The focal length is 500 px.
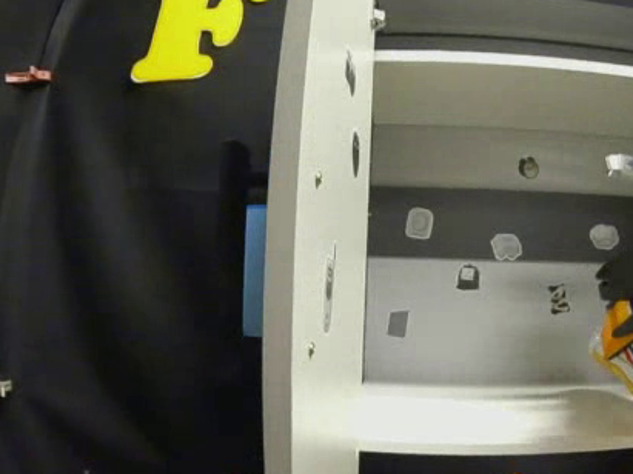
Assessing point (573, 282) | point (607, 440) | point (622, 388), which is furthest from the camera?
point (573, 282)

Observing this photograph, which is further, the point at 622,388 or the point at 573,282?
the point at 573,282

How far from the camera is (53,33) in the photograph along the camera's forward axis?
37.01 inches

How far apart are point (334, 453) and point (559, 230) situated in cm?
56.3

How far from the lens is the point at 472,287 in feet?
2.390

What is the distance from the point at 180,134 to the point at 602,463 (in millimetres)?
1020

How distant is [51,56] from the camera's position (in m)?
0.931

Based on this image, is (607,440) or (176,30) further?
(176,30)

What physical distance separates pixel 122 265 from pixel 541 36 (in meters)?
0.879

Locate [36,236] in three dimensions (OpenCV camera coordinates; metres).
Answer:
(-0.576, -0.008, 0.895)

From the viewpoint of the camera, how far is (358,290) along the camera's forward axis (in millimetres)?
422

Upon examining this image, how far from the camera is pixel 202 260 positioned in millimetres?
885

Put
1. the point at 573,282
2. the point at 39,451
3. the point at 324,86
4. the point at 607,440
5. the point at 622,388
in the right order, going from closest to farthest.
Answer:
the point at 324,86 < the point at 607,440 < the point at 622,388 < the point at 573,282 < the point at 39,451

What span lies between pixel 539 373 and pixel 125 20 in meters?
1.151

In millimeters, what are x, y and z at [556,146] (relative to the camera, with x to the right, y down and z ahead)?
(386, -171, 721)

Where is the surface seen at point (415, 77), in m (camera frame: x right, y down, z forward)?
(0.112, -0.214, 0.543)

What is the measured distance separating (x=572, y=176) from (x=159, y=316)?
30.78 inches

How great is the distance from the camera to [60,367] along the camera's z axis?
87.4cm

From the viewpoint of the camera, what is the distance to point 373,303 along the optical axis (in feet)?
2.474

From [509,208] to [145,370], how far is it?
73.7 centimetres

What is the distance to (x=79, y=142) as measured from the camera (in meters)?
0.926

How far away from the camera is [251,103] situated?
901 millimetres

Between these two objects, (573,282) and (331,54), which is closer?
(331,54)
